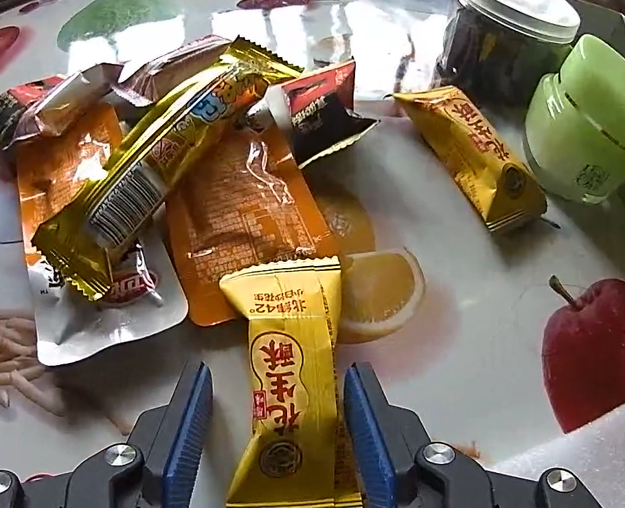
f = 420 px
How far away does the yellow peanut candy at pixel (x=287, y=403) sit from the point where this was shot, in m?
0.104 m or so.
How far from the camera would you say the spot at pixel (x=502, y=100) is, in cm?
The spot at pixel (x=502, y=100) sits about 20.2 cm away.
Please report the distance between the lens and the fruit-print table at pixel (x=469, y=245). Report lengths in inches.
Somewhere near 6.2 in.
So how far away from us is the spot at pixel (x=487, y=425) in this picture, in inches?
Somewhere near 4.8 in.
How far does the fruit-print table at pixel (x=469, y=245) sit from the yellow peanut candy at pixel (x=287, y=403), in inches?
Just about 3.8 in.
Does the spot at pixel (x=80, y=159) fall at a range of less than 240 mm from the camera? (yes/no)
Yes
